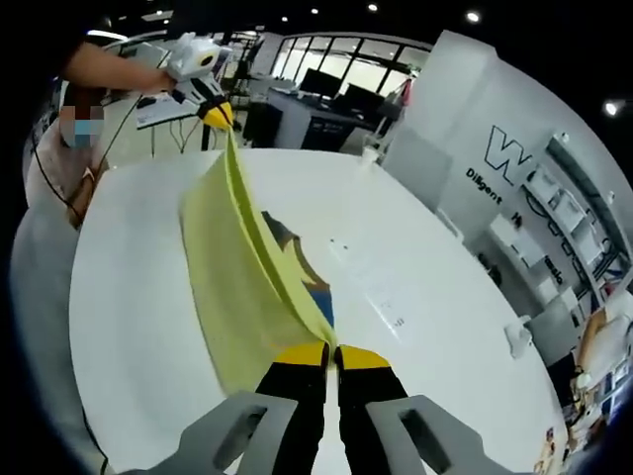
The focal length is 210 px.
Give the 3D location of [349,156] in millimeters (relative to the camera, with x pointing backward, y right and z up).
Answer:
(-925, 101, 431)

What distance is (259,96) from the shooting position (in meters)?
3.605

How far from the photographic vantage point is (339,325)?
33.0cm

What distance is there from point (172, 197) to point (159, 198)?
0.116 ft

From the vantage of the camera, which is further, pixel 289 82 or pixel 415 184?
pixel 289 82

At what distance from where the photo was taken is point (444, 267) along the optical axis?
0.572 m

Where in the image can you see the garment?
(236, 286)

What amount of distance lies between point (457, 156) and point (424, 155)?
4.491 feet

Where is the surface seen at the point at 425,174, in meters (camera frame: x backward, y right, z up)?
(-1.077, 0.569, 0.427)

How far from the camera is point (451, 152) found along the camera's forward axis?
1.925 meters

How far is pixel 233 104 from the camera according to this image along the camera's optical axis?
3222 millimetres

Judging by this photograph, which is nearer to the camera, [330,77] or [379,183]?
[379,183]

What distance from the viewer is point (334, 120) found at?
76.85 inches

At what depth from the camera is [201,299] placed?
0.838ft

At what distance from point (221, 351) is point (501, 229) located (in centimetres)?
199.6

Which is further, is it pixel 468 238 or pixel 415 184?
pixel 468 238

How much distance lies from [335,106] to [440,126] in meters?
1.291

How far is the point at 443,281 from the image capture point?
52.4 centimetres
